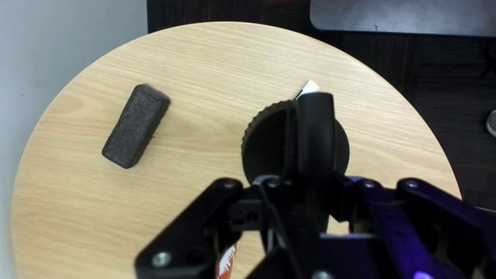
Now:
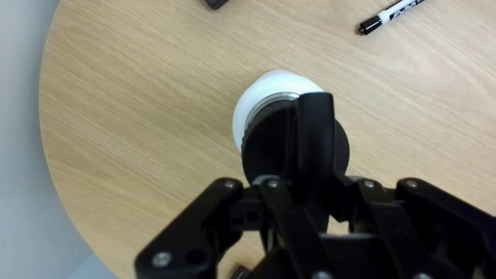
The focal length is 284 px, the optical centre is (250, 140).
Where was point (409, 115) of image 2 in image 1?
hidden
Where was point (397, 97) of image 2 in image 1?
hidden
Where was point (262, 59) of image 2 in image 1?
[187, 190]
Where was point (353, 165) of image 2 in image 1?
hidden
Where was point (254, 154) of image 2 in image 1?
moved
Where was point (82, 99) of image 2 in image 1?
[51, 266]
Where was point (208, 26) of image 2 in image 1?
[132, 177]
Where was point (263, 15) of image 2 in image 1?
[174, 155]
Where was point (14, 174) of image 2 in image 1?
out of view
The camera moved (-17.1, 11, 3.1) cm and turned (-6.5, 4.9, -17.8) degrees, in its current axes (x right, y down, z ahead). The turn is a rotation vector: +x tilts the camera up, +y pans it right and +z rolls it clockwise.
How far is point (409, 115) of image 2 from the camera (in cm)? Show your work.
Match in image 1: hidden, so can't triangulate
Depth ~ 43.2 cm
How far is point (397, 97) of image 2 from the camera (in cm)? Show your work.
Match in image 1: hidden, so can't triangulate
Depth ~ 42.6 cm
